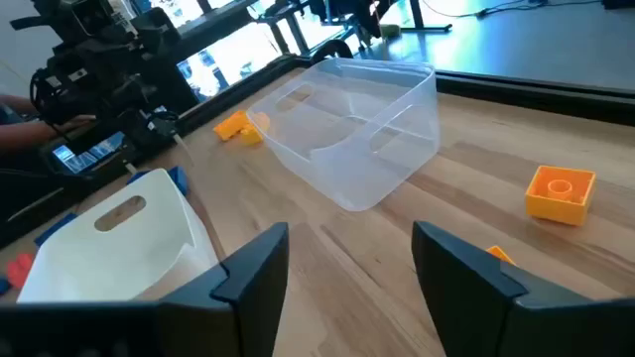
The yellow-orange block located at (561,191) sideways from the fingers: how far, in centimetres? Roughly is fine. Right by 15 cm.
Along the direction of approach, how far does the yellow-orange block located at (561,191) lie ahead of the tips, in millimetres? 99 mm.
